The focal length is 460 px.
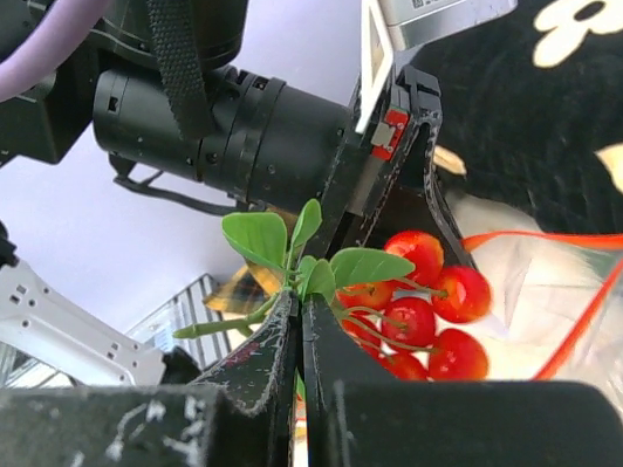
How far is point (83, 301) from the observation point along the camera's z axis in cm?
79.9

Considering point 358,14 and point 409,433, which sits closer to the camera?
point 409,433

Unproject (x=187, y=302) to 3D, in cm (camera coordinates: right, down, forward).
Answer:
(-22.1, 12.4, 82.2)

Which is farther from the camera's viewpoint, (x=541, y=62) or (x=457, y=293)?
(x=541, y=62)

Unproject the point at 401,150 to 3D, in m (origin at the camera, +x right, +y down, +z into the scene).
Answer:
(0.035, -0.032, 0.179)

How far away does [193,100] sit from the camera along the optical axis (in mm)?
178

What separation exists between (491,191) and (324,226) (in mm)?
406

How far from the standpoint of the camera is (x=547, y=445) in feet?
0.103

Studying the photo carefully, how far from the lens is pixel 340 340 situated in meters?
0.102

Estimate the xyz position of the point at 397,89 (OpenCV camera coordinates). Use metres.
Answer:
(0.034, -0.056, 0.179)

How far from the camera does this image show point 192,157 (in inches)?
7.85

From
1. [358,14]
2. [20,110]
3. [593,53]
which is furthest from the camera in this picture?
[358,14]

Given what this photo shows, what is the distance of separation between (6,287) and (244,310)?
1.229ft

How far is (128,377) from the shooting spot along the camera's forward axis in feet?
1.513

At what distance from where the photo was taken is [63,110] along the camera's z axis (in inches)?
7.52

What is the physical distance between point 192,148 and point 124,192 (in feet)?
1.897

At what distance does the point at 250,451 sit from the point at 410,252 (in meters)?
0.185

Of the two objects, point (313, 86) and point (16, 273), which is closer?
point (16, 273)

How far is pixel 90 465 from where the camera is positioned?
0.100 ft

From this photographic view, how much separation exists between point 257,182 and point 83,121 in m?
0.085

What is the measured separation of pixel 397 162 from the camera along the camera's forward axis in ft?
0.601

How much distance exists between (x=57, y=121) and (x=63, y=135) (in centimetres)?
1.0

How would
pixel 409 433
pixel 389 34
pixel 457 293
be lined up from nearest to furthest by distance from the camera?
pixel 409 433 < pixel 389 34 < pixel 457 293
